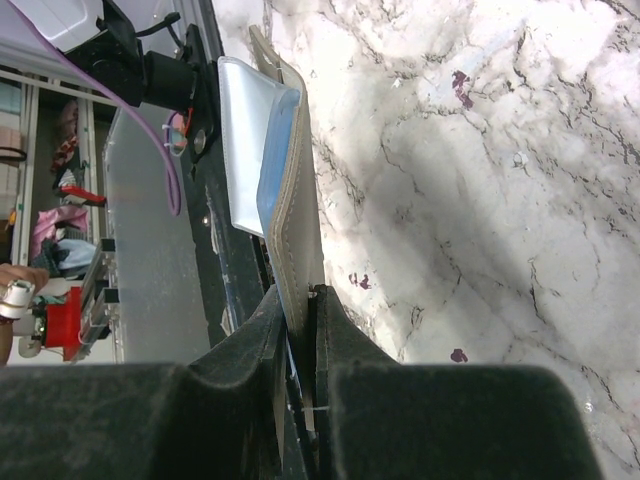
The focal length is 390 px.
Q: Between the spot at <432, 214> and the spot at <54, 216>, which is further from where the shot was taken?
A: spot at <54, 216>
Q: From this vantage point, how far off is the spot at <245, 104> in centimeters?
A: 13.0
Q: Any idea how far the spot at <526, 76> is from the spot at <54, 216> in centimeters?
A: 232.1
Q: Relative to the spot at <412, 40>, how far back does the spot at <308, 444> sit in centimeters?
A: 6.2
Q: If I'm looking through this camera, how far away is the spot at <287, 122> in centimeters?
A: 11.7
